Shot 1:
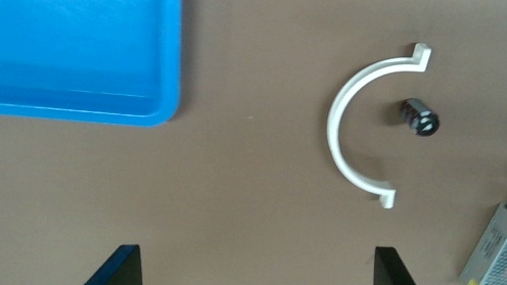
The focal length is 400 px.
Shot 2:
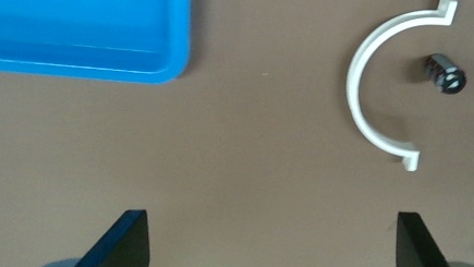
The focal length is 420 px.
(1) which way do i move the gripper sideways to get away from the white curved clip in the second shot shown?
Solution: Left.
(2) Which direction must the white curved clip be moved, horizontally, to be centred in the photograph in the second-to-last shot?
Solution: Left.
